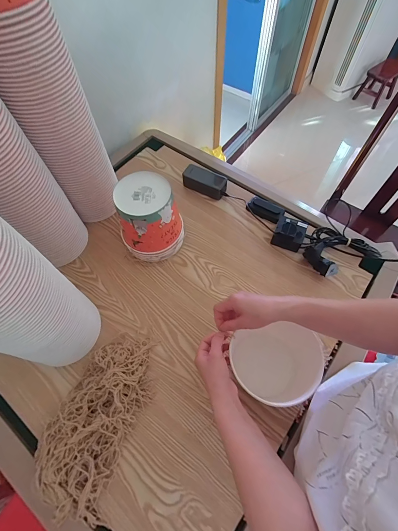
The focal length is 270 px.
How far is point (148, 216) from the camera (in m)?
0.602
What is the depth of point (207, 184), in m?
0.785
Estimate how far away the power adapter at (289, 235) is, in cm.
72.4
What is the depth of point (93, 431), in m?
0.496
